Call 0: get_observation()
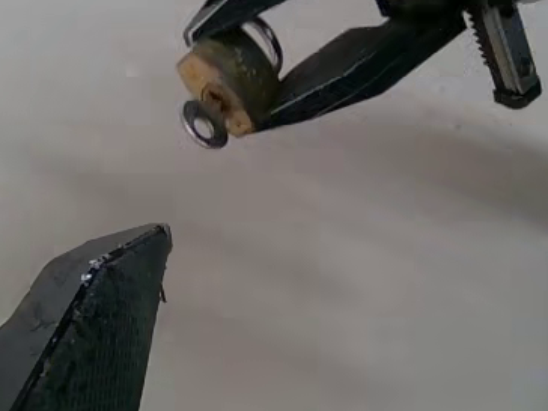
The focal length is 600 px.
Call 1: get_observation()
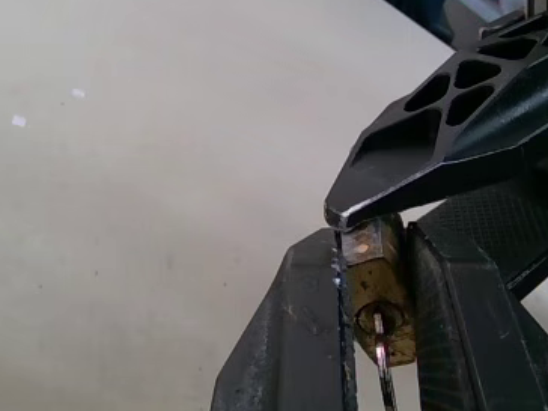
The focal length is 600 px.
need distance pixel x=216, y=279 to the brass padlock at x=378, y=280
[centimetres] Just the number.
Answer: 12.7
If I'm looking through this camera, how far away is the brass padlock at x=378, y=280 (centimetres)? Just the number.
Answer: 9.2
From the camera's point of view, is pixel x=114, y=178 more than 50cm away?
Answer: Nope
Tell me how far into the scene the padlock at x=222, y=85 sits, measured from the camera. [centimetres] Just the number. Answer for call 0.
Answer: 14.5
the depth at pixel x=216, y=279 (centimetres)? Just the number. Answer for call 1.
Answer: 21.2
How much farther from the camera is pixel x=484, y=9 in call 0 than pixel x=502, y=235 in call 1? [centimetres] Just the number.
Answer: 2.1
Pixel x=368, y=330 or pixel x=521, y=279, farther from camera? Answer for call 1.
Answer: pixel x=521, y=279
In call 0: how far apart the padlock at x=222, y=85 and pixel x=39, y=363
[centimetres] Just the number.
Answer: 9.4
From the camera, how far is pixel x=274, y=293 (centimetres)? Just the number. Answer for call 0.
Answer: 19.7
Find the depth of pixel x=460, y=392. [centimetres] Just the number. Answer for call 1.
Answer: 6.2
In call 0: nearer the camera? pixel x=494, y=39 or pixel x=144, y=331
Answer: pixel x=144, y=331
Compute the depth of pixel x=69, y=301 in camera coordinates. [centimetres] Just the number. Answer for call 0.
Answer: 7.1
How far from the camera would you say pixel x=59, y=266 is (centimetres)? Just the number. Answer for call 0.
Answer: 7.9
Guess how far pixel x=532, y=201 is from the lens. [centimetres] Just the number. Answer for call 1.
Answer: 13.1
